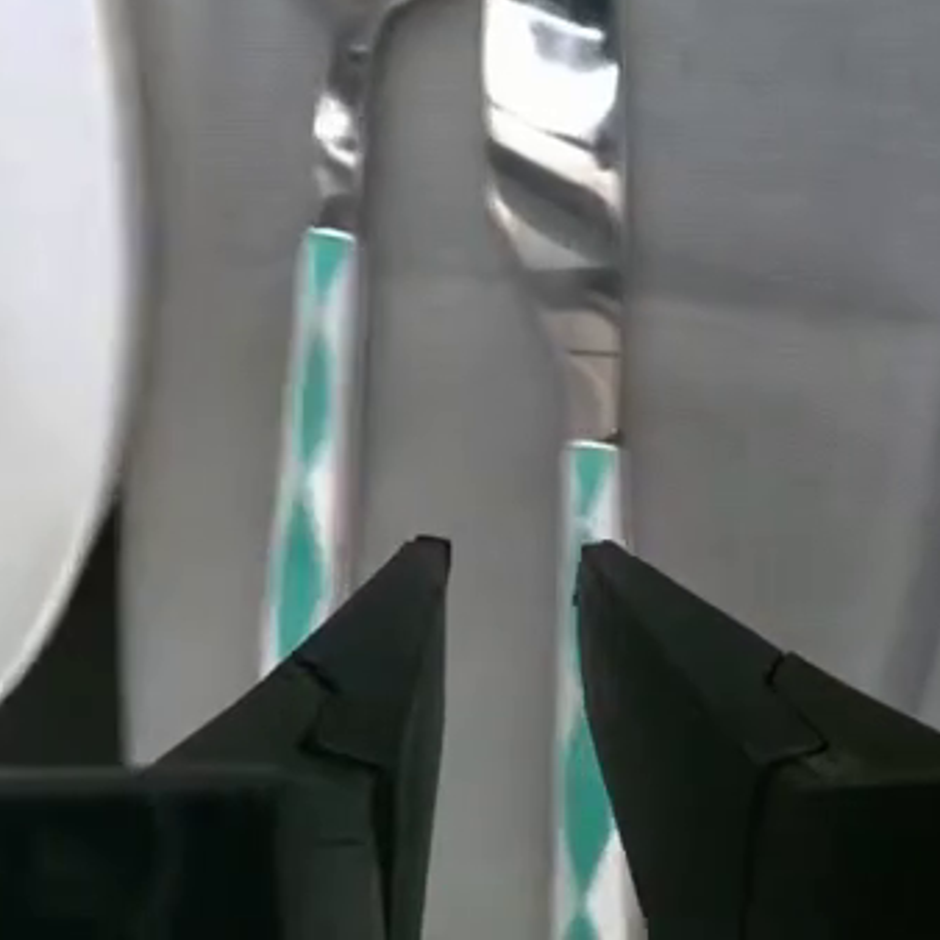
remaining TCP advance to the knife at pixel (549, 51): 1.9 centimetres.
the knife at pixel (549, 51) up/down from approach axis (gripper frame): 6.1 centimetres up.
